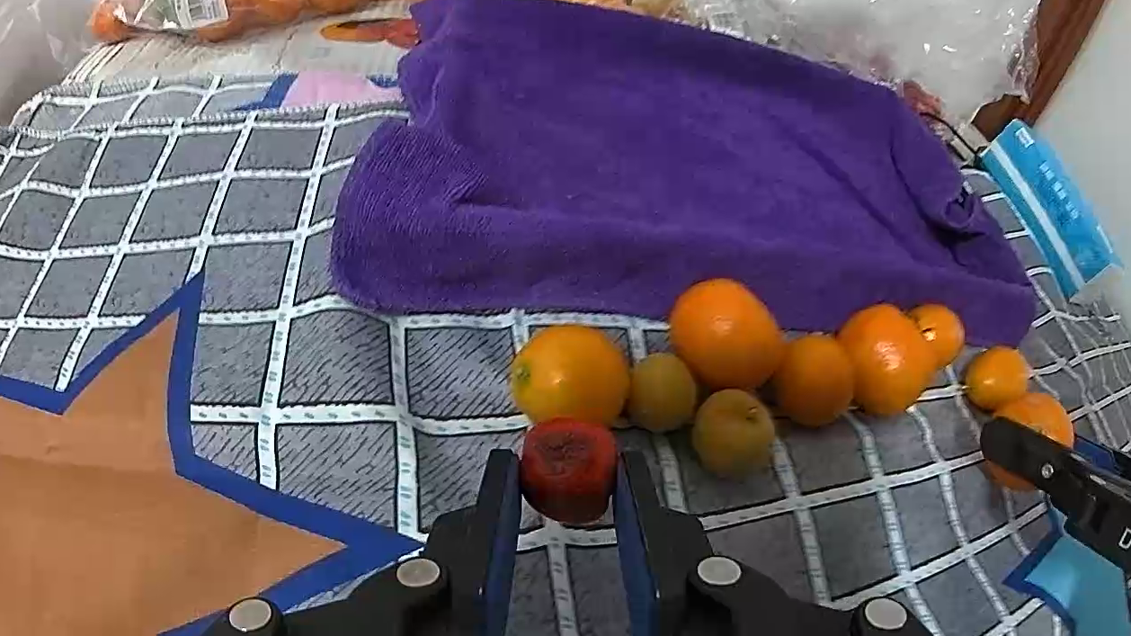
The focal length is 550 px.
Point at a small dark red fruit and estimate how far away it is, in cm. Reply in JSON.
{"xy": [565, 471], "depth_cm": 11.0}
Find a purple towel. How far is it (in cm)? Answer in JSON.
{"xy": [581, 158], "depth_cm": 24.8}
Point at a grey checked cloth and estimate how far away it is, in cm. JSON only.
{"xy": [116, 191], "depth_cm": 18.7}
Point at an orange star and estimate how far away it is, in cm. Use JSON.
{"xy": [176, 557], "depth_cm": 11.5}
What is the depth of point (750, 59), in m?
0.326
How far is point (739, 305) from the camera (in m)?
0.173
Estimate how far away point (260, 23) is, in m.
0.286
